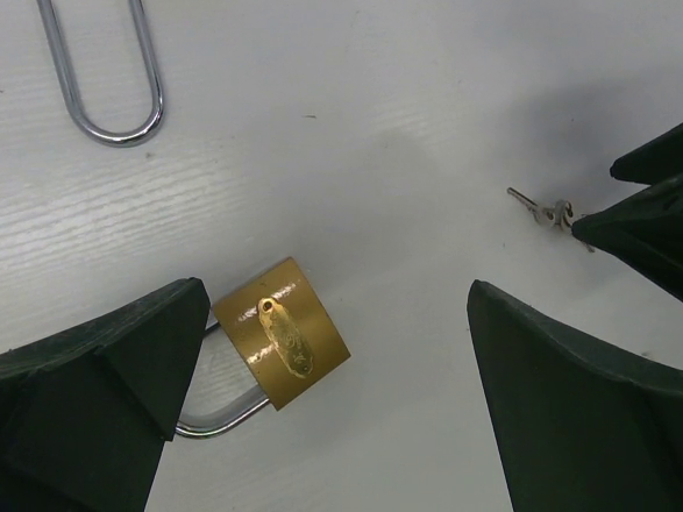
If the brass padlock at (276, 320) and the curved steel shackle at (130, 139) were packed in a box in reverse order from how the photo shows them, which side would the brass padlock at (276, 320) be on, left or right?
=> left
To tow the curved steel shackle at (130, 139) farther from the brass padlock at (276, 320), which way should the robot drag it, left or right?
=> left
